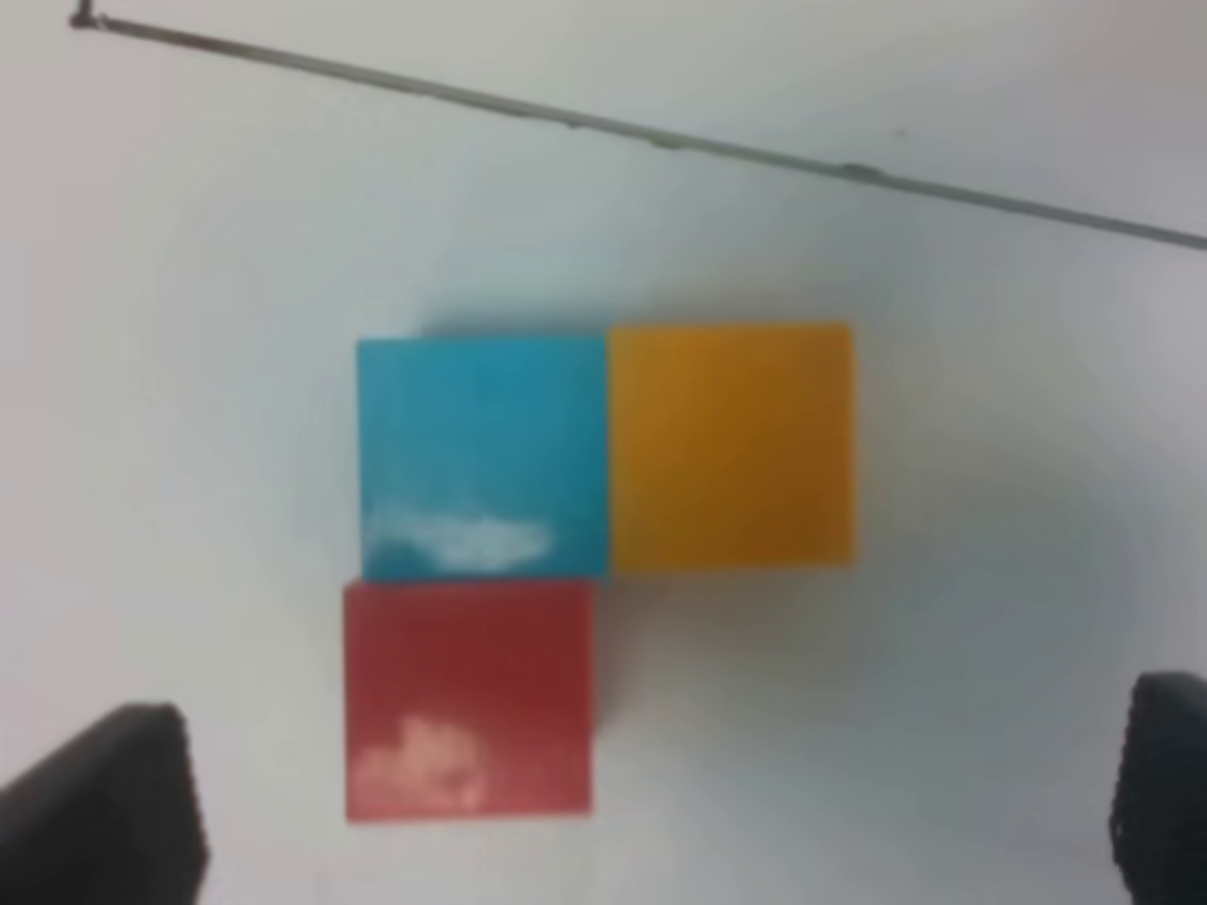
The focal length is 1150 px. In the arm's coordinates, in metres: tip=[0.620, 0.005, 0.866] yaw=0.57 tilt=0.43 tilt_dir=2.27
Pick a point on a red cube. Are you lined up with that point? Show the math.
Red cube: at (468, 700)
Where the gripper would land: (634, 623)
Offset right in the picture ~ -0.026 m
Offset up in the picture ~ -0.007 m
Picture right, in the arm's axes = (cos(yaw), sin(yaw)) = (cos(0.57), sin(0.57)) = (0.842, 0.540)
Picture up, in the arm's axes = (-sin(yaw), cos(yaw)) = (-0.540, 0.842)
Move = offset right * picture right + offset up * picture up = -0.026 * (0.842, 0.540) + (-0.007) * (-0.540, 0.842) = (-0.018, -0.020) m
Target = tip + move = (0.620, 0.005) + (-0.018, -0.020) = (0.602, -0.015) m
Length of the move = sqrt((-0.018)**2 + (-0.020)**2) = 0.027 m
Lined up (within 0.02 m)? 0.027 >= 0.02, so no
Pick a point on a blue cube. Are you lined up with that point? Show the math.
Blue cube: at (485, 459)
Where the gripper would land: (634, 623)
Offset right in the picture ~ -0.024 m
Offset up in the picture ~ 0.031 m
Picture right, in the arm's axes = (cos(yaw), sin(yaw)) = (cos(0.57), sin(0.57)) = (0.842, 0.540)
Picture up, in the arm's axes = (-sin(yaw), cos(yaw)) = (-0.540, 0.842)
Move = offset right * picture right + offset up * picture up = -0.024 * (0.842, 0.540) + 0.031 * (-0.540, 0.842) = (-0.037, 0.013) m
Target = tip + move = (0.620, 0.005) + (-0.037, 0.013) = (0.583, 0.018) m
Length of the move = sqrt((-0.037)**2 + 0.013**2) = 0.039 m
Lined up (within 0.02 m)? 0.039 >= 0.02, so no
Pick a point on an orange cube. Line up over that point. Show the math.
Orange cube: at (734, 447)
Where the gripper would land: (634, 623)
Offset right in the picture ~ 0.016 m
Offset up in the picture ~ 0.032 m
Picture right, in the arm's axes = (cos(yaw), sin(yaw)) = (cos(0.57), sin(0.57)) = (0.842, 0.540)
Picture up, in the arm's axes = (-sin(yaw), cos(yaw)) = (-0.540, 0.842)
Move = offset right * picture right + offset up * picture up = 0.016 * (0.842, 0.540) + 0.032 * (-0.540, 0.842) = (-0.004, 0.036) m
Target = tip + move = (0.620, 0.005) + (-0.004, 0.036) = (0.616, 0.041) m
Length of the move = sqrt((-0.004)**2 + 0.036**2) = 0.036 m
Lined up before the move (within 0.02 m)? 0.036 >= 0.02, so no
